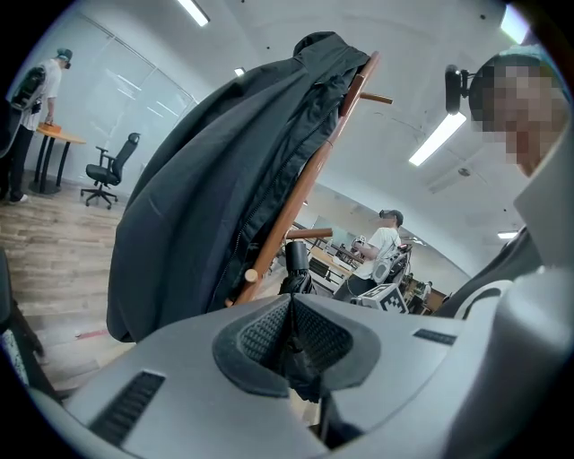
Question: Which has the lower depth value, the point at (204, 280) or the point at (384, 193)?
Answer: the point at (204, 280)

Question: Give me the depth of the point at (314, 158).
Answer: 24 cm

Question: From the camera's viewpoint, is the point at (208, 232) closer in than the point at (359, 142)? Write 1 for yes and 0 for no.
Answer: 1

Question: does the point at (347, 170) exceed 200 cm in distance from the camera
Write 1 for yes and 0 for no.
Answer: 1

